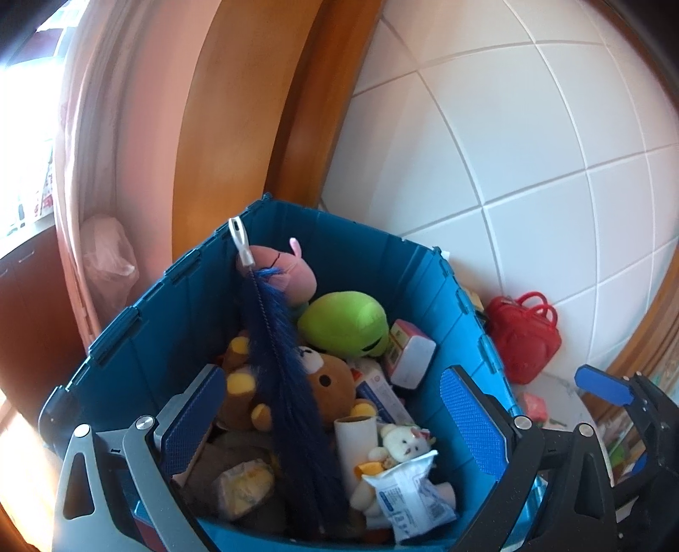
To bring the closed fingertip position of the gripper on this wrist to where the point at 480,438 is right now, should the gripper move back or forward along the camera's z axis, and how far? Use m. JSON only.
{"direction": "back", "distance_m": 0.061}

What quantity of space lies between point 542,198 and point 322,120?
648 mm

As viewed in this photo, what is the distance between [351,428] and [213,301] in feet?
0.767

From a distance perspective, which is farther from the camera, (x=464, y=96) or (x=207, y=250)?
(x=464, y=96)

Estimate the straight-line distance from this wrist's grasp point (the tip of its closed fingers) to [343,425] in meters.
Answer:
0.159

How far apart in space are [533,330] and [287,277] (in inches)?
27.15

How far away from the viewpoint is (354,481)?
0.211 metres

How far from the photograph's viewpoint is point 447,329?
0.389 m

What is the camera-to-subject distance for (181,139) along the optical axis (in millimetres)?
535

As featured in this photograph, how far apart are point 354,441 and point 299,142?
0.603m

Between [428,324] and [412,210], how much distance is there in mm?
356

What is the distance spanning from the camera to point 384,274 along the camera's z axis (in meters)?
0.601

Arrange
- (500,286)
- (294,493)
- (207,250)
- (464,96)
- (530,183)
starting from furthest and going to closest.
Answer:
(500,286) → (530,183) → (464,96) → (207,250) → (294,493)

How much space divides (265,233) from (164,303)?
333 millimetres

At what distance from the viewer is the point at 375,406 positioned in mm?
307

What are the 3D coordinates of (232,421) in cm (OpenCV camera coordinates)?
(-10.9, 14.0, 23.8)

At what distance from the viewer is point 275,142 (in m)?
0.514

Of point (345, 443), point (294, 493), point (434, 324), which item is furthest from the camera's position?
point (434, 324)

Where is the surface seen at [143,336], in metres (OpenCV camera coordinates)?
(-0.169, 0.041, 0.183)

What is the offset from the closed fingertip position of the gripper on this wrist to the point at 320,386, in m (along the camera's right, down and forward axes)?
(-0.016, 0.072, 0.147)

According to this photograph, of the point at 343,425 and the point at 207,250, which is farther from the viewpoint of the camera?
the point at 207,250

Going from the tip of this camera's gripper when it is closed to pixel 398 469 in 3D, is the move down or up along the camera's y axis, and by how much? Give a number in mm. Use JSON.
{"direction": "down", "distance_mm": 132}

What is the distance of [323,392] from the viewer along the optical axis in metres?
0.274

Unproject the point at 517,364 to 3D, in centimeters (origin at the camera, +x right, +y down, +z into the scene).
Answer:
(55.1, 22.5, 62.5)

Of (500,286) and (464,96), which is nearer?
(464,96)

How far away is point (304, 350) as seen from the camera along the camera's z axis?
30.5cm

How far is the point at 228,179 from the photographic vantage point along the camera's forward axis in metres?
0.572
